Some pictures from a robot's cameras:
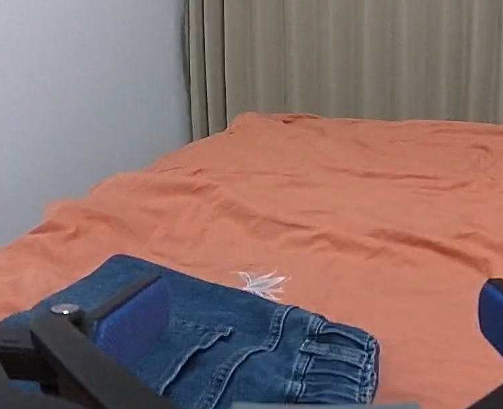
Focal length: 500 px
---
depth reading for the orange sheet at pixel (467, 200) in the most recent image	32.3 inches.
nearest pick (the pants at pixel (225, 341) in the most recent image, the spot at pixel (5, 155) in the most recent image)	The pants at pixel (225, 341) in the most recent image.
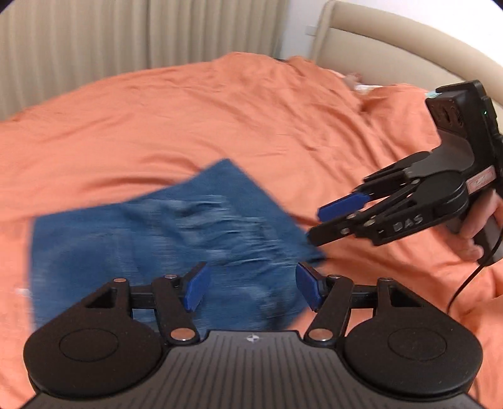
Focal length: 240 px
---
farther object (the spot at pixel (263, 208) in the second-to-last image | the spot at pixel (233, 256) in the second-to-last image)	The spot at pixel (263, 208) in the second-to-last image.
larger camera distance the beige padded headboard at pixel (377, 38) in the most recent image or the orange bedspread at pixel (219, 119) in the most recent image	The beige padded headboard.
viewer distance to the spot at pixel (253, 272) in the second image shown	10.6 inches.
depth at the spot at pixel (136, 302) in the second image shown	3.3 inches.
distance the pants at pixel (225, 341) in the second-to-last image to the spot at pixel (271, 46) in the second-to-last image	66.6 inches.
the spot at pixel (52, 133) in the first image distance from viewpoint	53.4 inches.
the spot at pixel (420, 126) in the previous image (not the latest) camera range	51.7 inches.
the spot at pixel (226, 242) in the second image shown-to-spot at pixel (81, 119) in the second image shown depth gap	8.7 inches.
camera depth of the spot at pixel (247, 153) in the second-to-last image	44.6 inches.
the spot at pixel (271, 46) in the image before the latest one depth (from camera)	76.2 inches.
